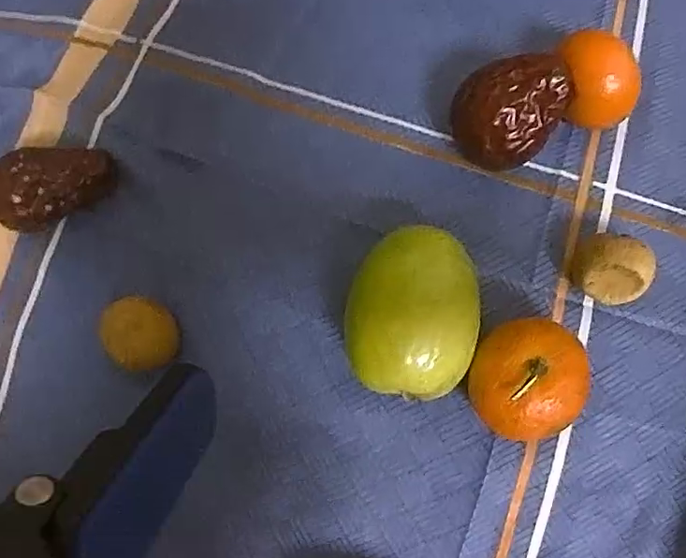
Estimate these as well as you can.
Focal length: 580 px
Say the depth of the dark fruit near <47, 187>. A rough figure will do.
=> 19 cm
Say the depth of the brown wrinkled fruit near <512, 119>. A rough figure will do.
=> 17 cm
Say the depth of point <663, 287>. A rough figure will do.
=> 17 cm
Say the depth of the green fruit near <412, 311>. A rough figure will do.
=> 15 cm
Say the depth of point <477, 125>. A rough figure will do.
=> 17 cm
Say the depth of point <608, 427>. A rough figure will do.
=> 16 cm
